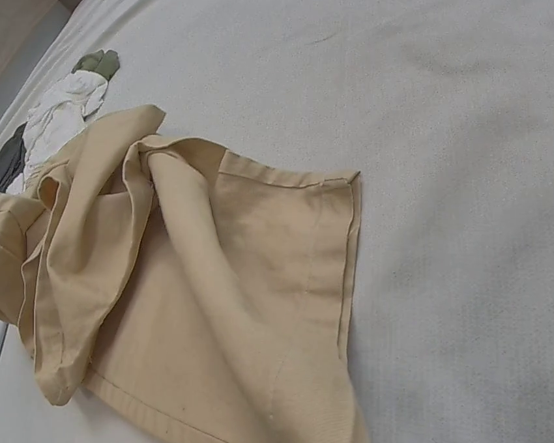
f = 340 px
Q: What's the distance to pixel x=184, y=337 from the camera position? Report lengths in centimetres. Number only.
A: 18.5
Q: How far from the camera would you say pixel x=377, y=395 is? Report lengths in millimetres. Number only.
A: 140
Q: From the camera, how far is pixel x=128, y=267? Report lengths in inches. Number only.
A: 8.3
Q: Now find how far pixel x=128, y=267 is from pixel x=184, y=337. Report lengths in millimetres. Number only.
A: 62
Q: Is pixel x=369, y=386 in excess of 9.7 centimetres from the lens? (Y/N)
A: Y.
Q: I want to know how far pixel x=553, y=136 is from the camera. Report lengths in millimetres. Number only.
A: 151
